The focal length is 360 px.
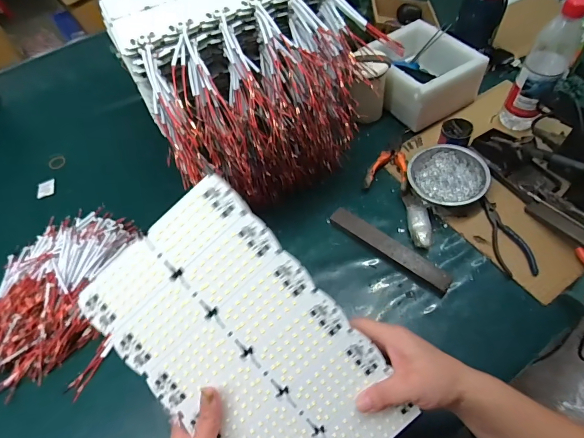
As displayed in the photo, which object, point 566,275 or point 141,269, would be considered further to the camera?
point 566,275

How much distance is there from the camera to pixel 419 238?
1.839 ft

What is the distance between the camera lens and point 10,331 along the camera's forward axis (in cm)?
52.2

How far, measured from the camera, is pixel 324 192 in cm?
64.5

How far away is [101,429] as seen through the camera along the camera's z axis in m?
0.481

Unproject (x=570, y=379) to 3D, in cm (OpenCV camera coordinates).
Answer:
(50.3, 29.0, 63.1)

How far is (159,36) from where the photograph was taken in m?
0.451

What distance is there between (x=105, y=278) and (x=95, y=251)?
0.238 meters

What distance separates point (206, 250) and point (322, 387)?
0.555 feet

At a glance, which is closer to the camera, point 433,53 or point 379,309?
point 379,309

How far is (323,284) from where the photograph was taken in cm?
54.7

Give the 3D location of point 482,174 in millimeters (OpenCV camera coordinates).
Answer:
(316, -74, 584)

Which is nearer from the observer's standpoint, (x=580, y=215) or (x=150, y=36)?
(x=150, y=36)

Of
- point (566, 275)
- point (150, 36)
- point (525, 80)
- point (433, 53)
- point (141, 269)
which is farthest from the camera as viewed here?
point (433, 53)

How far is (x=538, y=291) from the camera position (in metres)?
0.503

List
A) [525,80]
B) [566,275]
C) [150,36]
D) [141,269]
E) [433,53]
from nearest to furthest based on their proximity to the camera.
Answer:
[141,269] < [150,36] < [566,275] < [525,80] < [433,53]

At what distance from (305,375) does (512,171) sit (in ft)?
1.645

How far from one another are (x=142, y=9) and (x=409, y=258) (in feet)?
1.698

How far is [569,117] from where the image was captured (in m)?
0.521

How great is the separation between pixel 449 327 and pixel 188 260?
0.372m

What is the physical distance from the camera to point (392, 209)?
617 mm

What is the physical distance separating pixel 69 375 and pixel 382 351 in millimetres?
448

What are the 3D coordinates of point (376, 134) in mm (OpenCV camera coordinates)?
(168, -167, 707)
